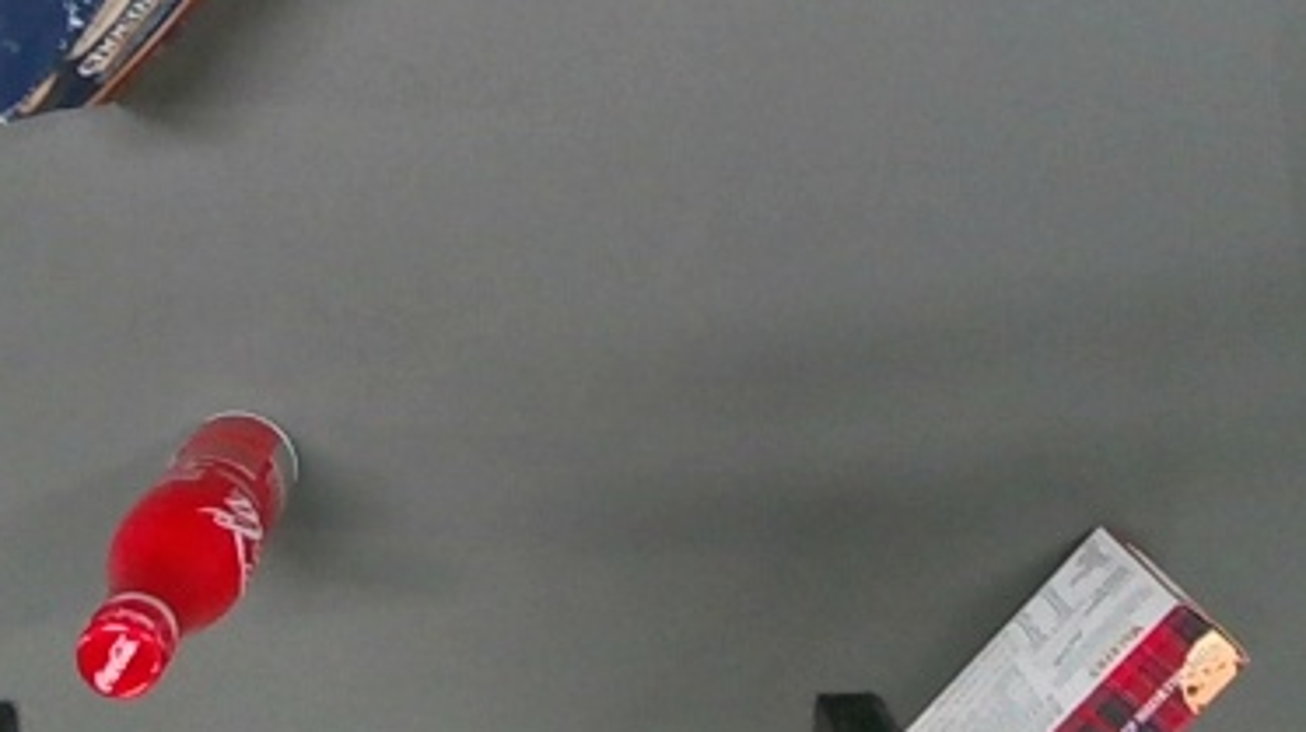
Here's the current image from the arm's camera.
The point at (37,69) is 147 mm above the table.
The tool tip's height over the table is 429 mm.
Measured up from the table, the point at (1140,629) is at 79 mm.
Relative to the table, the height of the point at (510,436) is 0 mm.
